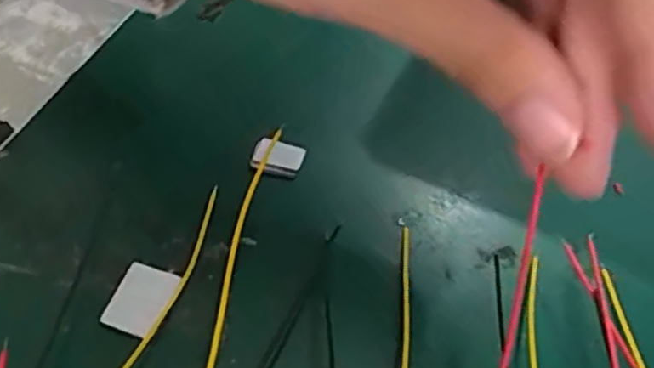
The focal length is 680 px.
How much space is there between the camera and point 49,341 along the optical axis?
0.171 m

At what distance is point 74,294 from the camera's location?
0.179 meters

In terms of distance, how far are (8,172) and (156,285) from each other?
63 mm

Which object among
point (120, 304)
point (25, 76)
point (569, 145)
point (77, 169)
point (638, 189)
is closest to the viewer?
point (569, 145)

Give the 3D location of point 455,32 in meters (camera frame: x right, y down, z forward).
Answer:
(0.026, -0.031, 0.139)

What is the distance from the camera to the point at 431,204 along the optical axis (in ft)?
0.710

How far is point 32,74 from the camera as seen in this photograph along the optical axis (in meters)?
1.257

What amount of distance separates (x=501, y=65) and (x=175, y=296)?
0.337 ft

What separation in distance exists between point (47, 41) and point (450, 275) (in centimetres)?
126.1

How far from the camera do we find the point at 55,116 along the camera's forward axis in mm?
219

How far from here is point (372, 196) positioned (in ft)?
0.705

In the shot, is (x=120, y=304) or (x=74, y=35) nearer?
(x=120, y=304)

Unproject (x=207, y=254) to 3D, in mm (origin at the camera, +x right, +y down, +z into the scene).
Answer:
(-34, 20, 192)

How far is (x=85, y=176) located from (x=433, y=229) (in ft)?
0.359

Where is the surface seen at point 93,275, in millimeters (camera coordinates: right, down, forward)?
(-64, 25, 183)

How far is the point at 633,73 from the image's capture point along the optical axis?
0.427 ft

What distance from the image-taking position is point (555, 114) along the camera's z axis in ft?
0.465

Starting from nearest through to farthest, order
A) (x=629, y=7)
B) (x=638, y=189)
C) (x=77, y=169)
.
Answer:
(x=629, y=7) → (x=77, y=169) → (x=638, y=189)

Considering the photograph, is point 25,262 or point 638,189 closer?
point 25,262

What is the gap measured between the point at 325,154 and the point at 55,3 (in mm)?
1255

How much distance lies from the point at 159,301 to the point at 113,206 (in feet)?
0.123

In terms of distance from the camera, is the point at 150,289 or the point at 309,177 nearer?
the point at 150,289

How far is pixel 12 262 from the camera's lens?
18.3 cm
